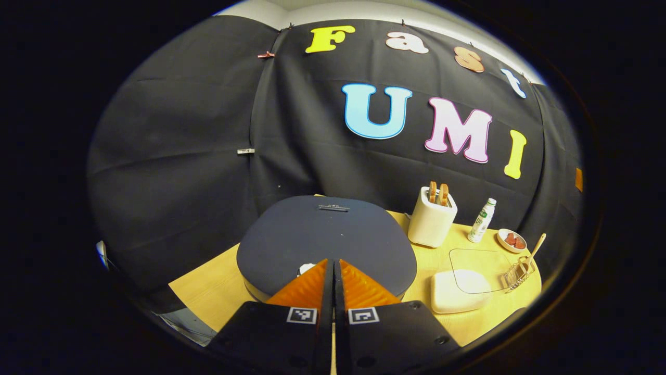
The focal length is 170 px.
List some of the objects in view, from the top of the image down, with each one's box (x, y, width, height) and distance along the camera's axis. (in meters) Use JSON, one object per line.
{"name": "colorful letter", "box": [342, 84, 70, 55], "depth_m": 0.701}
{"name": "white box", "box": [407, 186, 50, 62], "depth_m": 0.437}

